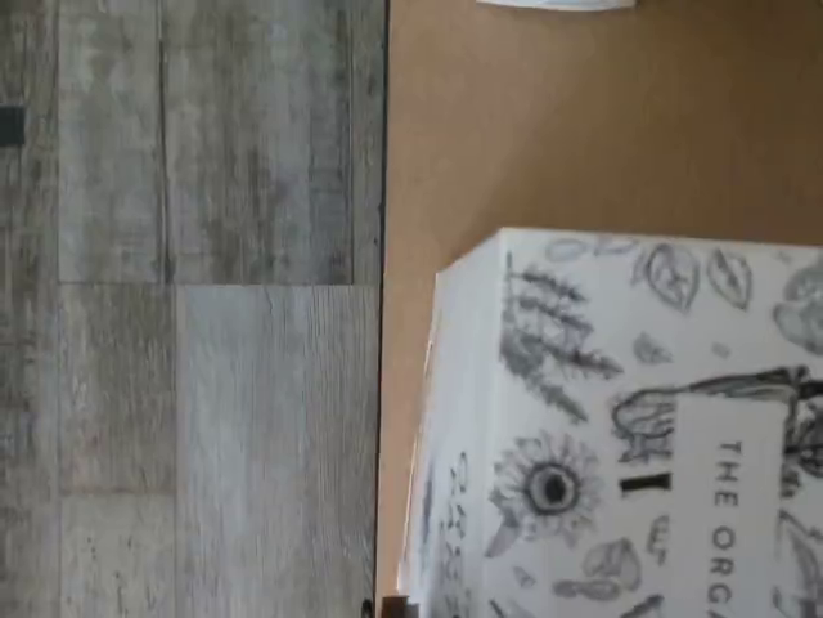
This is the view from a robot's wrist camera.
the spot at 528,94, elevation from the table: 0.0 centimetres
